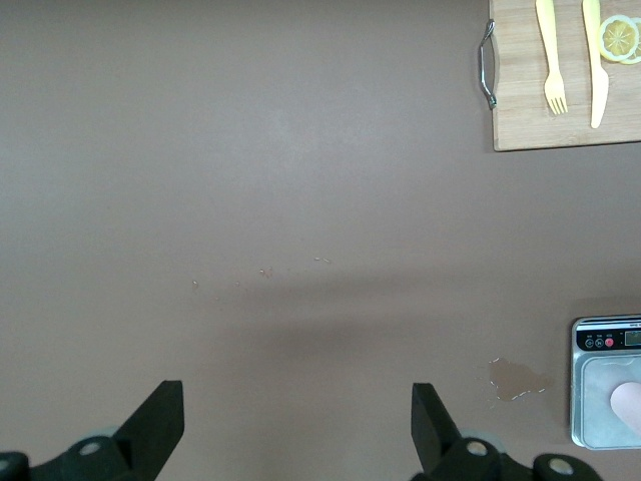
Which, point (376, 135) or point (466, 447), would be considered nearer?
point (466, 447)

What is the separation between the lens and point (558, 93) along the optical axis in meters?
0.542

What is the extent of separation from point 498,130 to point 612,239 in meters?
0.240

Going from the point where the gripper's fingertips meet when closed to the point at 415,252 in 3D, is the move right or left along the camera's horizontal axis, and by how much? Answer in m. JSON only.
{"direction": "right", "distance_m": 0.147}

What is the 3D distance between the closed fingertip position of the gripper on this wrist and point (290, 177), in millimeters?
434

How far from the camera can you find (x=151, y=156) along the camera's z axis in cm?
56.4

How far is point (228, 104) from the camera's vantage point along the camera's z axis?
55.4 cm

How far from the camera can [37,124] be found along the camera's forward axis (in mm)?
559

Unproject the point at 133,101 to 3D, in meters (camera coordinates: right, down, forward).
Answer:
(-0.273, -0.206, 0.554)

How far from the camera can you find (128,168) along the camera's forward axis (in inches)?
22.30

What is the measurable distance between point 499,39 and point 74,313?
744 mm

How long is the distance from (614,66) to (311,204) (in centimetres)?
46.6

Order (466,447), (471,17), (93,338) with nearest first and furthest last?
(466,447)
(471,17)
(93,338)

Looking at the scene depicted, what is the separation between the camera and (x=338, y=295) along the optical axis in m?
0.588

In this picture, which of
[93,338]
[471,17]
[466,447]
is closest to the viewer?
[466,447]

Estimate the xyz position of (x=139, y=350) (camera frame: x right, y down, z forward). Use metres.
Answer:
(-0.287, 0.164, 0.601)

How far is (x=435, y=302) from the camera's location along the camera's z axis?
588 mm

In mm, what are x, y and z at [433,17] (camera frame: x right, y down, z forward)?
(153, -317, 537)

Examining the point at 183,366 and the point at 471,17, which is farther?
the point at 183,366

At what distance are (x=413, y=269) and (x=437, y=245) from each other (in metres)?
0.050

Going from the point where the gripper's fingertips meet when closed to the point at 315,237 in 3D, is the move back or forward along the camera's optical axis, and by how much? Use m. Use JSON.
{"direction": "forward", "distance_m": 0.413}

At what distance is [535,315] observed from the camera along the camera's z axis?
0.589 meters

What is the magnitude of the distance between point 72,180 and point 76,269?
0.133m

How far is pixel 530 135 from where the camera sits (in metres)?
0.551

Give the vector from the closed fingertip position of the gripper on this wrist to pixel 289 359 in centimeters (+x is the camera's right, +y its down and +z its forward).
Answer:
(-4.2, 11.5, 43.7)

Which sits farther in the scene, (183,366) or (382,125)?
(183,366)
